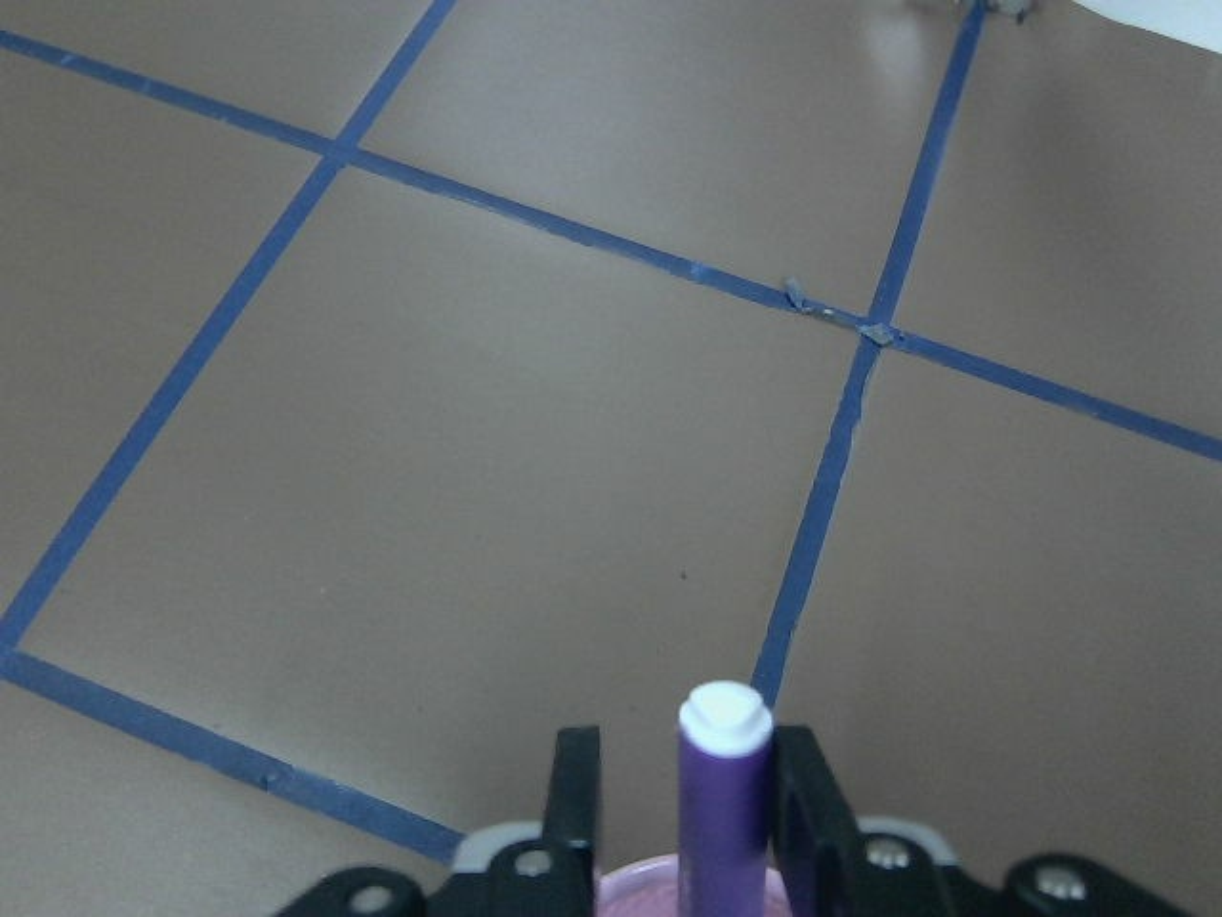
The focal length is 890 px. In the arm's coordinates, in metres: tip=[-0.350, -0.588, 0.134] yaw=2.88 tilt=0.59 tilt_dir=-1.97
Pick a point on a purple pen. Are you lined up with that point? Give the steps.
Purple pen: at (724, 814)
Where the gripper would land: (684, 779)
Offset right in the picture ≈ 0.005 m
Offset up in the picture ≈ -0.007 m
Picture right, in the arm's axes = (cos(yaw), sin(yaw)) = (cos(2.88), sin(2.88)) = (-0.966, 0.259)
Picture up, in the arm's axes = (-sin(yaw), cos(yaw)) = (-0.259, -0.966)
Move = offset right * picture right + offset up * picture up = 0.005 * (-0.966, 0.259) + (-0.007) * (-0.259, -0.966) = (-0.003, 0.008) m
Goal = tip + move = (-0.350, -0.588) + (-0.003, 0.008) = (-0.353, -0.580) m
Distance to move = sqrt((-0.003)^2 + 0.008^2) = 0.009 m
Lined up (within 0.02 m)? 0.009 < 0.02, so yes
